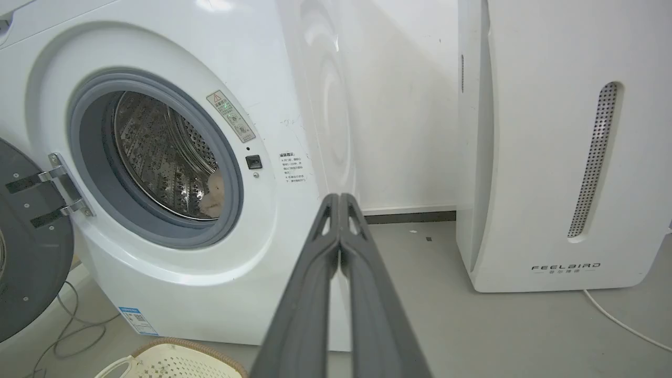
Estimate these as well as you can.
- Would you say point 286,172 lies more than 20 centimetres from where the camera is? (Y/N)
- Y
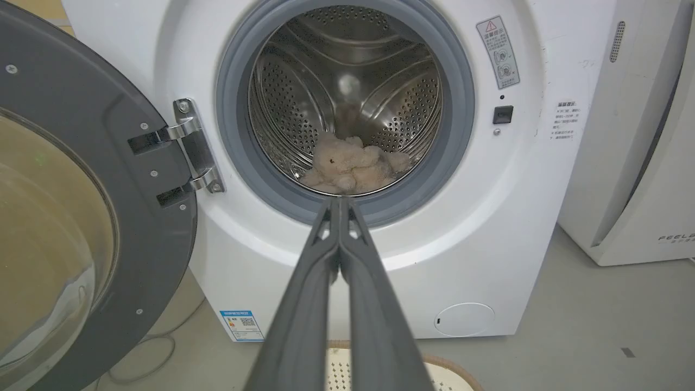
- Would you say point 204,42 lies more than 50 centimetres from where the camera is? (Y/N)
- N
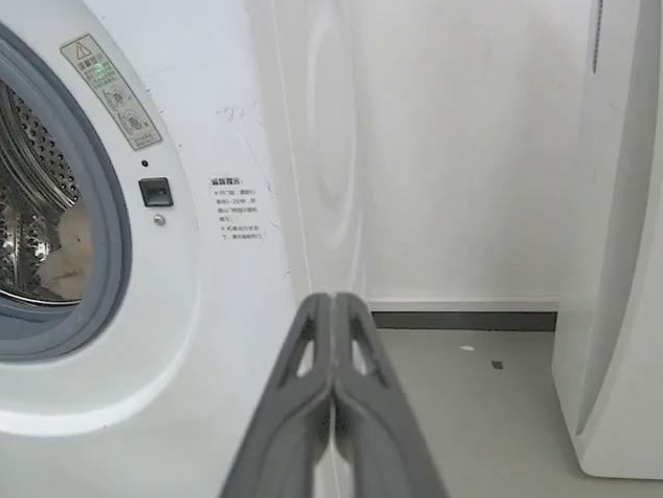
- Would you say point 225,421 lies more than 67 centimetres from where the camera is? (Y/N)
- N
